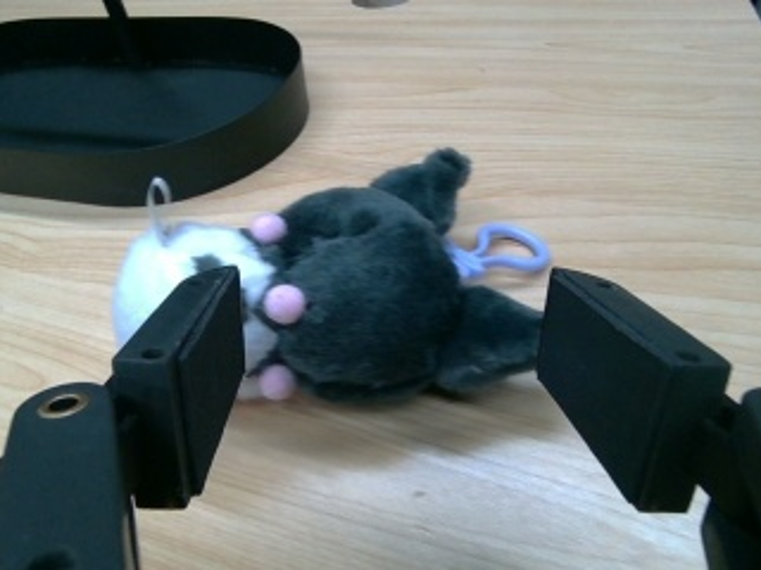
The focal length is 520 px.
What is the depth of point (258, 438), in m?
0.16
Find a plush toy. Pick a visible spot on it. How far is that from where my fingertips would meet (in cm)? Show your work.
Where the fingertips would meet: pixel (389, 314), depth ≈ 11.2 cm
Plush toy: pixel (372, 328), depth ≈ 13.7 cm
Ahead = object depth - fingertip depth = 13.7 - 11.2 = 2.5 cm
Right of the fingertips ≈ -0.3 cm
Down from the fingertips ≈ 0.5 cm
Distance = √(ahead² + right² + down²) = √(2.5² + (-0.3)² + 0.5²) = 2.6 cm
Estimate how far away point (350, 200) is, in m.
0.15
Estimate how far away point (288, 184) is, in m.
0.25
